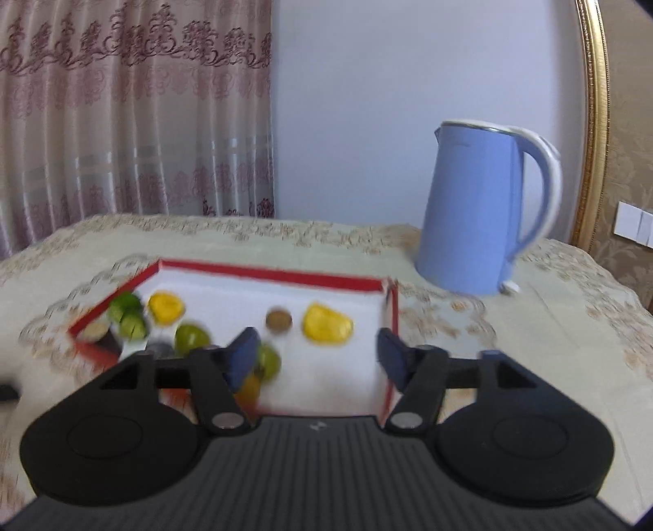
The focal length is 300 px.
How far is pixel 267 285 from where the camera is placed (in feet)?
1.197

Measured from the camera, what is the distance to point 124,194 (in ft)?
2.995

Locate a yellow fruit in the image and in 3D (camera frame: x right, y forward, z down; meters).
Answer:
[328, 325], at (0.009, 0.283, 0.061)

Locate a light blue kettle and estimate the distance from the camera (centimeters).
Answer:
(477,204), 34.4 centimeters

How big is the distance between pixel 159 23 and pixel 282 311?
3.664 ft

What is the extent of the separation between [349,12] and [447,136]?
0.987 metres

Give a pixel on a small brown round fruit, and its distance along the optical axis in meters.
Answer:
[278,320], 0.295 meters

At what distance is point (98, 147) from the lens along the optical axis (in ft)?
2.515

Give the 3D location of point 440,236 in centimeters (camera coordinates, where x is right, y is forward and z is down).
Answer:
(16.6, 38.9, -3.2)

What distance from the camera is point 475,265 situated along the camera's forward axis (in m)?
0.366

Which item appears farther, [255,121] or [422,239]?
[255,121]

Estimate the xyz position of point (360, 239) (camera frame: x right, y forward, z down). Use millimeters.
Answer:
(77, 553, -37)

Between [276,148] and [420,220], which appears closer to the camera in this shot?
[420,220]

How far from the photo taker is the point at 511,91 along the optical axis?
684mm

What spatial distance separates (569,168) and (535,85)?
0.874ft

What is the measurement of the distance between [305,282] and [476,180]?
0.248m

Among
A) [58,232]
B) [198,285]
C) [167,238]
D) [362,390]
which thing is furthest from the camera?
[58,232]

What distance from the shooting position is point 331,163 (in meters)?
1.217

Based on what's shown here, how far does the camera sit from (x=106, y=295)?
35.7 centimetres

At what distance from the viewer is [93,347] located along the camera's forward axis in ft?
0.714
